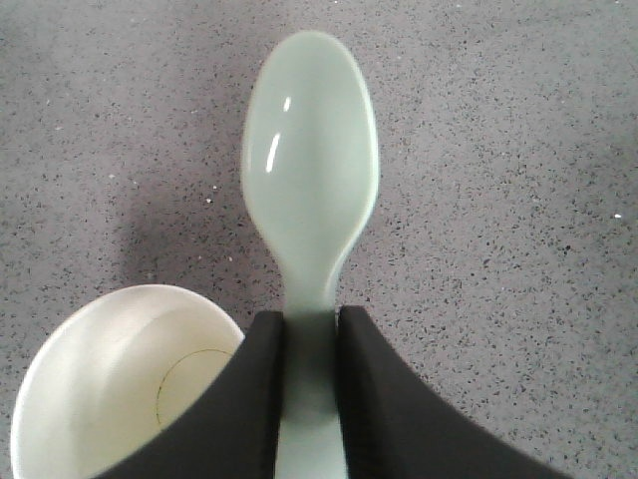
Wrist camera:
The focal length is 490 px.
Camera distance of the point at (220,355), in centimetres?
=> 30.0 cm
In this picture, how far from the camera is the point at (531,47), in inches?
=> 14.7 in
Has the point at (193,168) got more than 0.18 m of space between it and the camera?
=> yes
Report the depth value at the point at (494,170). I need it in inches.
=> 13.4 in
